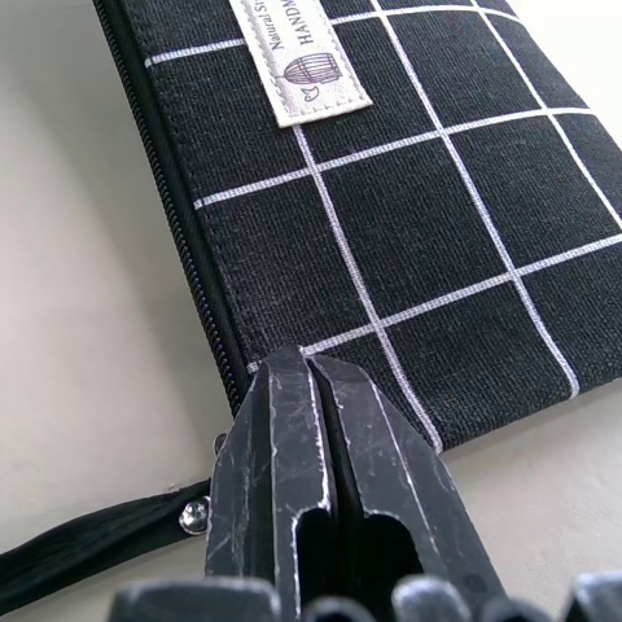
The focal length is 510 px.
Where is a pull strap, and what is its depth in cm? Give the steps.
Position in the image: (88, 544)
Edge pixels: (29, 542), (50, 592)
Apparent size = √((50 - 29)² + (592 - 542)²) = 54 px
Real size ≈ 1.1 cm
Distance = focal length · real size / apparent size = 510 · 1.1 / 54 = 10.4 cm
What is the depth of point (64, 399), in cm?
12.1
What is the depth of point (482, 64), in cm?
14.8
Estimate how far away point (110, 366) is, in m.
0.125
